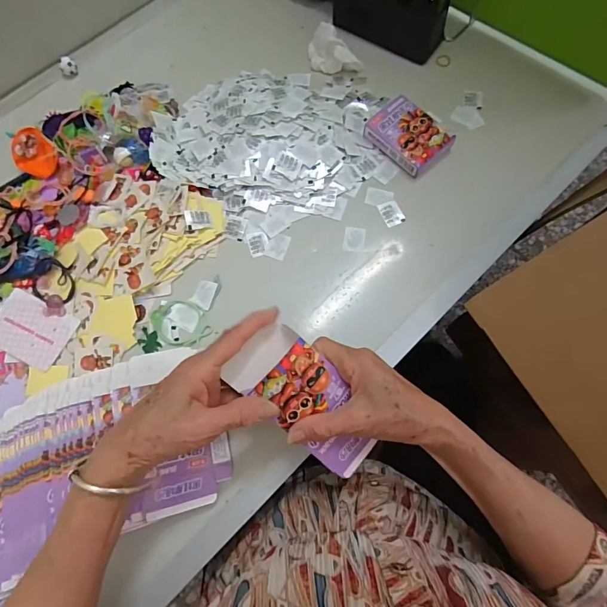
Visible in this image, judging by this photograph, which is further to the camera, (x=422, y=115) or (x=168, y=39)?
(x=168, y=39)

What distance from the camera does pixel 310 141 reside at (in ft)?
1.514

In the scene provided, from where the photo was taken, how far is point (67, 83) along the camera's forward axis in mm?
545

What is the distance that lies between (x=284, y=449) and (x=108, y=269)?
274 mm

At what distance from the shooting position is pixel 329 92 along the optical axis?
496 mm

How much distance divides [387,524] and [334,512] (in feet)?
0.169

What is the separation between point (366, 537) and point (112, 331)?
323 millimetres

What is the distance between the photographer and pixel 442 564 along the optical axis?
290 millimetres

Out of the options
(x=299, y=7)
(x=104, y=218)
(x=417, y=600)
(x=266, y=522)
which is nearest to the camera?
(x=417, y=600)

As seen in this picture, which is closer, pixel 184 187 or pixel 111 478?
pixel 111 478

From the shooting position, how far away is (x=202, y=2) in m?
0.581

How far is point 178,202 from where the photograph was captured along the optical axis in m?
0.446

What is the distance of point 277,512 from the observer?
400mm

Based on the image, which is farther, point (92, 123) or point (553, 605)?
point (92, 123)

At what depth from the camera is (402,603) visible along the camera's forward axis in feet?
0.790

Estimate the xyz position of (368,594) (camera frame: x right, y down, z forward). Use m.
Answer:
(0.042, 0.188, 0.248)

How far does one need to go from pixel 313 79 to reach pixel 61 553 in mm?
572

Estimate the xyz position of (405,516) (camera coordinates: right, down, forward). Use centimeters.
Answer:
(10.0, 20.7, 37.3)

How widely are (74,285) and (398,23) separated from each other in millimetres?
521

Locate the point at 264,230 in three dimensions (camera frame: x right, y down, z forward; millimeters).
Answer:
(-46, -87, 458)

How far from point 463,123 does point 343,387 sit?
39.2 centimetres

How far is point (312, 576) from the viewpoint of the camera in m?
0.262

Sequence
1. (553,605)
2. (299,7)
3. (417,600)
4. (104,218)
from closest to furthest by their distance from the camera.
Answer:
(417,600)
(553,605)
(104,218)
(299,7)
